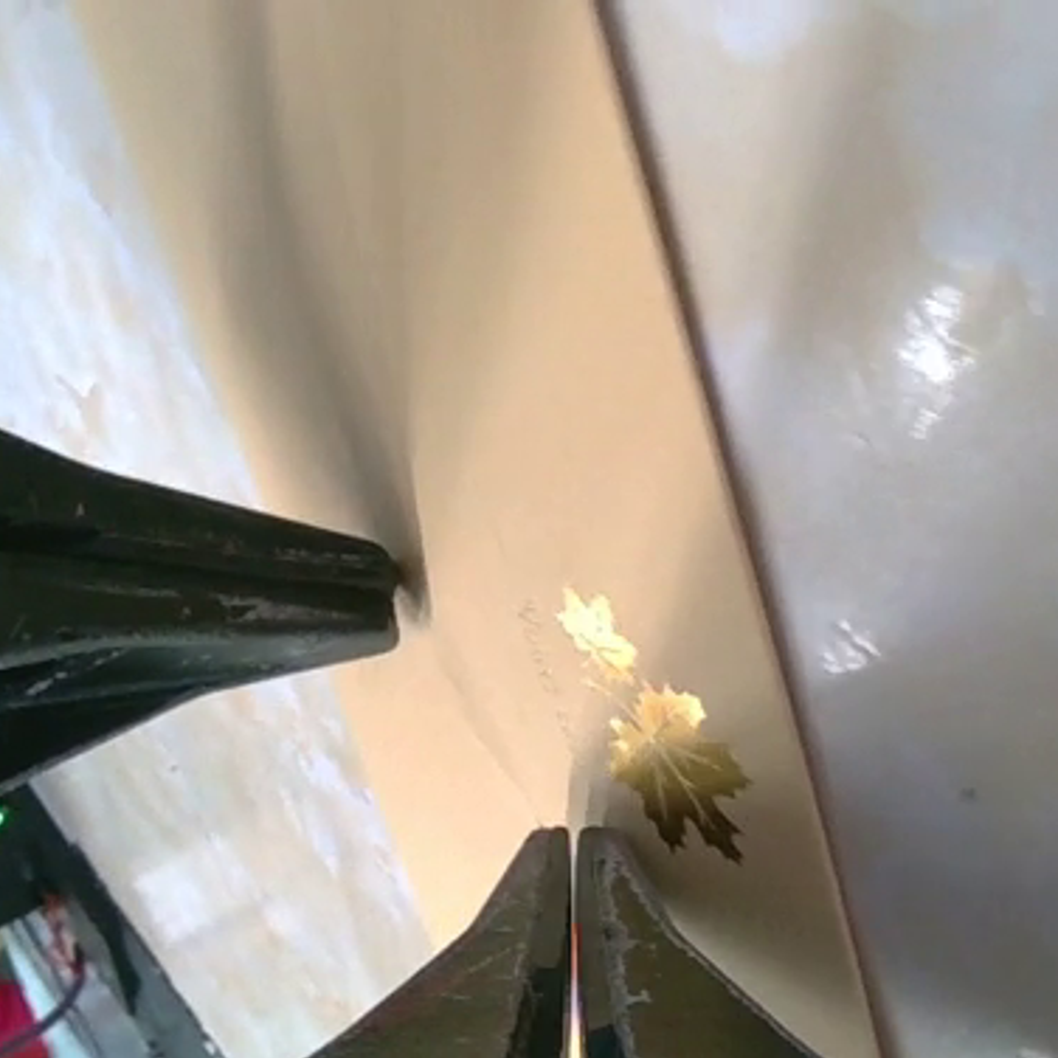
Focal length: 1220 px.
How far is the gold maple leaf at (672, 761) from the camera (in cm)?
13.1
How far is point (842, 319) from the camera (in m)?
0.091
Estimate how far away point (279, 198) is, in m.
0.148
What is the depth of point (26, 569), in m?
0.125
